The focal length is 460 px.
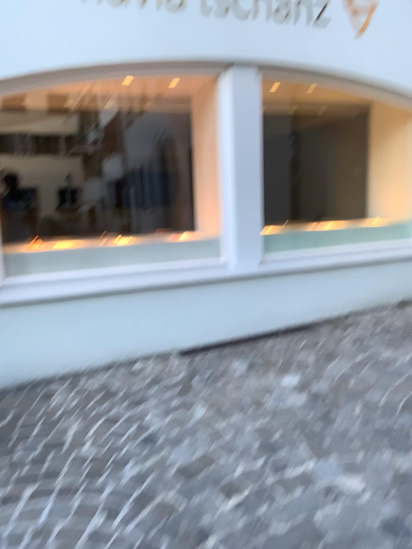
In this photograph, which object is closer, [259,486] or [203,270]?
[259,486]

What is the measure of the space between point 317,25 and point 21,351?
2.82m

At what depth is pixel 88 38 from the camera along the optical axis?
261cm

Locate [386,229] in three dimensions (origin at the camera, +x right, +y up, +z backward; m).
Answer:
(1.38, 0.30, -3.49)

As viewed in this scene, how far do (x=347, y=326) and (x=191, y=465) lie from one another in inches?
64.4

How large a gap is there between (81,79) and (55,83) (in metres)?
0.15

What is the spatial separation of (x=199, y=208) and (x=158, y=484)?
6.73 ft

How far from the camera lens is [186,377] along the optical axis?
2.68 m

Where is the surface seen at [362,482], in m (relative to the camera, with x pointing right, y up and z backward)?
(0.58, -0.79, -1.69)

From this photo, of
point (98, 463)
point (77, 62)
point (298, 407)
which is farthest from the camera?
point (77, 62)

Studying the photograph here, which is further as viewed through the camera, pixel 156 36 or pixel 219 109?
pixel 219 109

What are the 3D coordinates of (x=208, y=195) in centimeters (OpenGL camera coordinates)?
(2, 54, -338)

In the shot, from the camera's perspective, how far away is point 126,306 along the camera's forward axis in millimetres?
2945

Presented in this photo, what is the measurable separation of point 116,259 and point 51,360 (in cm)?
73

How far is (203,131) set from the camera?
3.28 meters

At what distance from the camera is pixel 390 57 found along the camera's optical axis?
3350mm

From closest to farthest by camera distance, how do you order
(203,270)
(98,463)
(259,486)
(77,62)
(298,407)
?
(259,486), (98,463), (298,407), (77,62), (203,270)

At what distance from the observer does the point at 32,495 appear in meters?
1.79

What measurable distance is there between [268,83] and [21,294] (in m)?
2.16

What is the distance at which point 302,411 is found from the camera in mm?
2168

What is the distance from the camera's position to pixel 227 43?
288cm

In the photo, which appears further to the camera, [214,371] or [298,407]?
[214,371]

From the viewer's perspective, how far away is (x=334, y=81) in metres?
3.32
